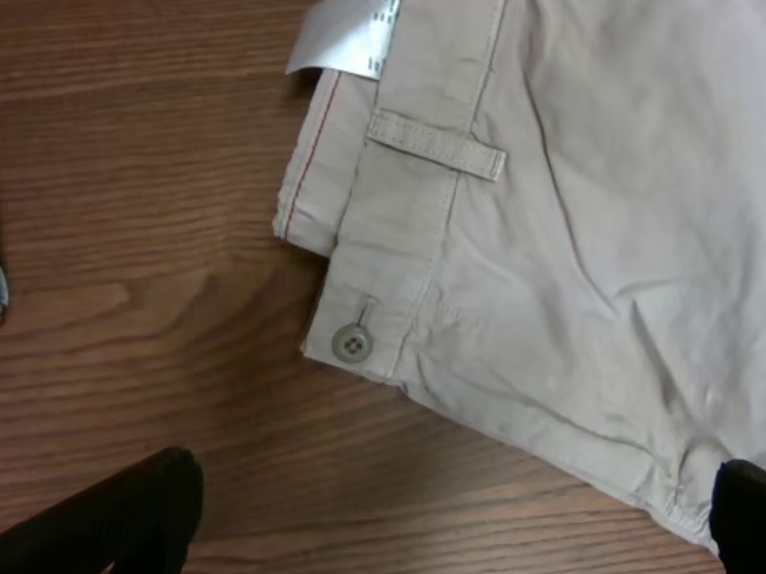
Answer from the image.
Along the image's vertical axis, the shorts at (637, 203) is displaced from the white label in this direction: down.
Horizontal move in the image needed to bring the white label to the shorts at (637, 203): right.
